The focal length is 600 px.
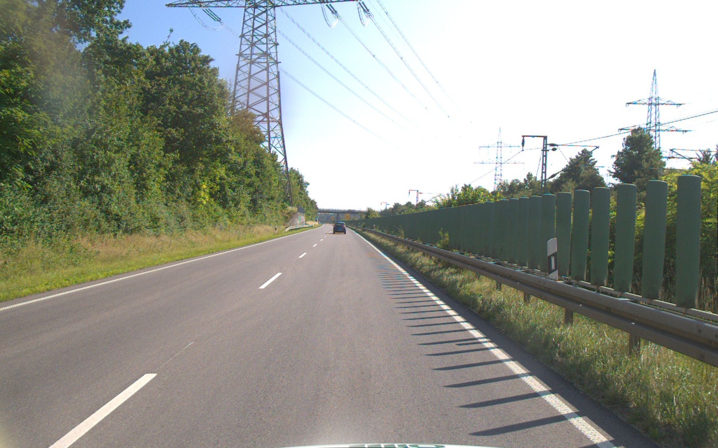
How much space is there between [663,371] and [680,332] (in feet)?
2.31

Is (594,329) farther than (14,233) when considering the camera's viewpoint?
No

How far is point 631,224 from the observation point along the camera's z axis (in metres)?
7.03

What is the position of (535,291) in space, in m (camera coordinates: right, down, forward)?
(2.58, 1.03, 9.12)

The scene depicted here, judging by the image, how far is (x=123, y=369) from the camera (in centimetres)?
621

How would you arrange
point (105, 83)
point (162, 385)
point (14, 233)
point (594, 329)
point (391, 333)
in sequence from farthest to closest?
1. point (105, 83)
2. point (14, 233)
3. point (391, 333)
4. point (594, 329)
5. point (162, 385)

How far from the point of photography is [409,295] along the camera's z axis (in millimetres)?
12928

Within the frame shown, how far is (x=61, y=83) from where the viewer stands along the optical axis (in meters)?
19.3

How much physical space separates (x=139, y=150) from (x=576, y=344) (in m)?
28.2

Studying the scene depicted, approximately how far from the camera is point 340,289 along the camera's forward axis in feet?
45.4

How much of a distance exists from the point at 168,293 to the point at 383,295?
178 inches

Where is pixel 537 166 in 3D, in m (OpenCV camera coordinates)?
(11.12, -3.33, 38.81)

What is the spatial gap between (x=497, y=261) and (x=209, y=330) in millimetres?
6547

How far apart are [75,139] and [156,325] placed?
15.1 metres

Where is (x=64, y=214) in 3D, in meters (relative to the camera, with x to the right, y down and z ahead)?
(-10.36, -0.21, 20.84)

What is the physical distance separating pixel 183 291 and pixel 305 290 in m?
2.67

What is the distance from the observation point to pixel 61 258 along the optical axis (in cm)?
1734

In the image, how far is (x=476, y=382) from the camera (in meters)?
5.95

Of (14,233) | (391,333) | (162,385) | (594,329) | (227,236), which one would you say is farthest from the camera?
(227,236)

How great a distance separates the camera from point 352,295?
12883 mm

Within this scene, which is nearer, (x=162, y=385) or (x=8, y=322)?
(x=162, y=385)

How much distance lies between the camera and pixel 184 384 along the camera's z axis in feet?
18.7

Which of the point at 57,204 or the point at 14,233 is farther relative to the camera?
the point at 57,204
